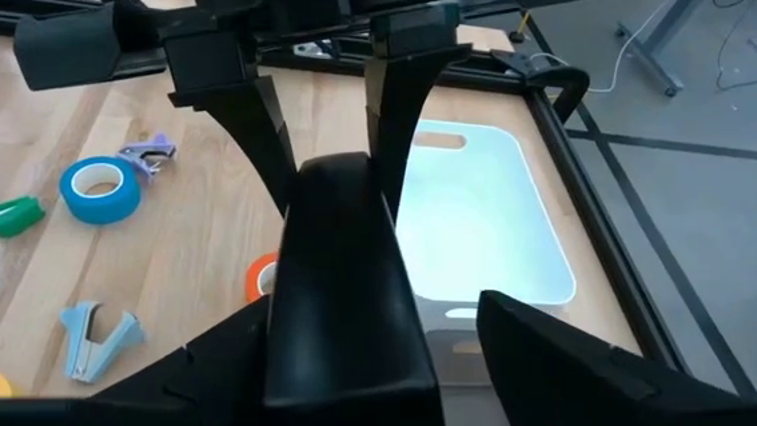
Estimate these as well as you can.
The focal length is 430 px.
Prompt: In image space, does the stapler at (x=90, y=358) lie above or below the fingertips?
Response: below

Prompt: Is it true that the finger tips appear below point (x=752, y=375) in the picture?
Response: no

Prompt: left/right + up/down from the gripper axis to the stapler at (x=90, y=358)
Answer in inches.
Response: left 7.2 inches, down 5.2 inches

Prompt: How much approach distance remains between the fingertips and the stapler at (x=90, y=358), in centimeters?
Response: 15.5 centimeters

